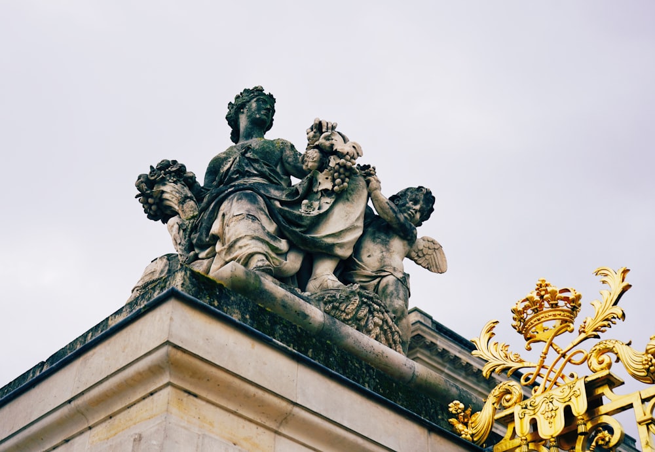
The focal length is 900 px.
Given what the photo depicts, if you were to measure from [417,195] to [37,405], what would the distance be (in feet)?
15.7

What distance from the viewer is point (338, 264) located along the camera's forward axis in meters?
8.85

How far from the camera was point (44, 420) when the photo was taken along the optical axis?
20.9 feet

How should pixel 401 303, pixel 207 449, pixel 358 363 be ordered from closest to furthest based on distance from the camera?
1. pixel 207 449
2. pixel 358 363
3. pixel 401 303

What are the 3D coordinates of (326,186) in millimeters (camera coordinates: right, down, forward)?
(-10, -393, 8906)

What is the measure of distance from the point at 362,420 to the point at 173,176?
4118 mm

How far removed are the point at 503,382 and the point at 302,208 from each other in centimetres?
298

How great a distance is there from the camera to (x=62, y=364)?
653 cm

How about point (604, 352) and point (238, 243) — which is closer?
point (604, 352)

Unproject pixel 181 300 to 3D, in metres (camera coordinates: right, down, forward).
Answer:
(-0.96, 0.49, 5.96)

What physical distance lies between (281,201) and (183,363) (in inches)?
134

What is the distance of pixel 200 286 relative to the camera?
6.24m

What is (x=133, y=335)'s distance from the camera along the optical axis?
6031mm

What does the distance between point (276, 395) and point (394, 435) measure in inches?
44.3

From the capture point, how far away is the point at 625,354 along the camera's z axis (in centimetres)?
589

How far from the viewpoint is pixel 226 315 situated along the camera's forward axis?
609cm

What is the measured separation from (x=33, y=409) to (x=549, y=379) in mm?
3702

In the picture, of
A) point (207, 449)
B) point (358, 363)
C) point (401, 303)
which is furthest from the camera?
point (401, 303)

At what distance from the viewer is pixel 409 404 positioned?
23.1 feet

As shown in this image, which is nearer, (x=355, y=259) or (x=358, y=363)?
(x=358, y=363)

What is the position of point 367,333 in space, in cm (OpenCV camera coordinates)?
(34, 92, 771)

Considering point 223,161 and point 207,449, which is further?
point 223,161

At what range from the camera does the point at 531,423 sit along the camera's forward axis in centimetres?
619
